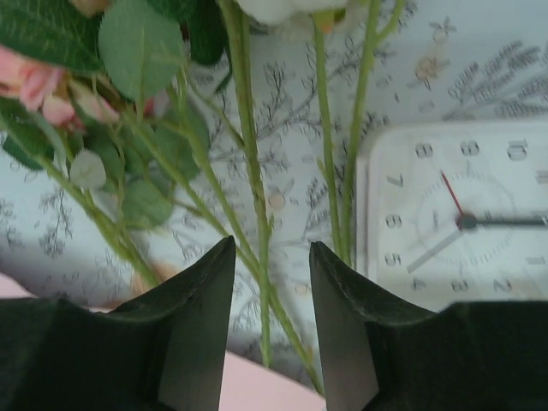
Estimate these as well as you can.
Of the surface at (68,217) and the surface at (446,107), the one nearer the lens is the surface at (446,107).
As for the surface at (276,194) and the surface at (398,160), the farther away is the surface at (276,194).
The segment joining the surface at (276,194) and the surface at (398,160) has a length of 6.5 cm.
